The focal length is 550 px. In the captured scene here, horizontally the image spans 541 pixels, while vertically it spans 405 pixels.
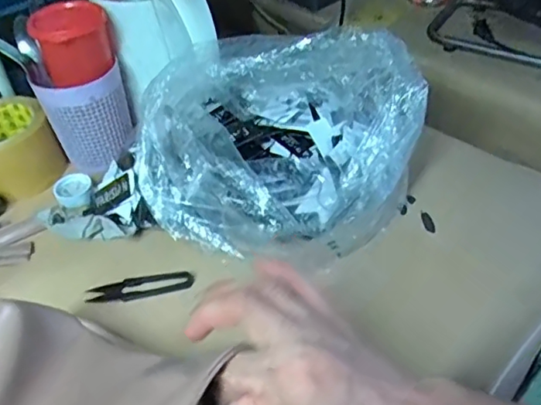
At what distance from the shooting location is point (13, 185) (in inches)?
24.71

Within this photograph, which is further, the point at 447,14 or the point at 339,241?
the point at 447,14

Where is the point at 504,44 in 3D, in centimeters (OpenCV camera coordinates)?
(34.4, -23.3, 80.5)

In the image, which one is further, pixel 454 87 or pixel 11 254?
pixel 454 87

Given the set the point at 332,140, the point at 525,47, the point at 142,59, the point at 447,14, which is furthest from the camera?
the point at 447,14

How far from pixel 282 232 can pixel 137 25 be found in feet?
0.92

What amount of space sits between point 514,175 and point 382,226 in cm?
19.4

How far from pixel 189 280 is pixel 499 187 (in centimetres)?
37.3

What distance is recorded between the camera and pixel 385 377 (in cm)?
29.9

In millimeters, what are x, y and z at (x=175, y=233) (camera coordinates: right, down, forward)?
(-87, 29, 501)

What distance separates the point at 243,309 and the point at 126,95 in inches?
16.37

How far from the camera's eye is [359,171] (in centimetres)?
53.7

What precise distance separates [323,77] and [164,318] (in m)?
0.28

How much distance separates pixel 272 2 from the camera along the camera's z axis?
1002 millimetres

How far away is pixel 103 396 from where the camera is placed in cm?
32.6

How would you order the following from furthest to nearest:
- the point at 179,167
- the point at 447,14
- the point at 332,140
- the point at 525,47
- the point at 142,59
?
the point at 447,14, the point at 525,47, the point at 142,59, the point at 332,140, the point at 179,167

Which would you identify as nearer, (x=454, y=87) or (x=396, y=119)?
(x=396, y=119)

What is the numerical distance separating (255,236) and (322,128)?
137mm

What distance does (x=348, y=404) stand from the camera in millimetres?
275

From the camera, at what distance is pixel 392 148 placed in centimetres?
51.3

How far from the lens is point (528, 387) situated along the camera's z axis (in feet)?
1.60

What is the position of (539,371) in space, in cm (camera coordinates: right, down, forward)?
(24.2, 15.2, 49.0)

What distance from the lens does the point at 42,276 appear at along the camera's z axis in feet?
1.78
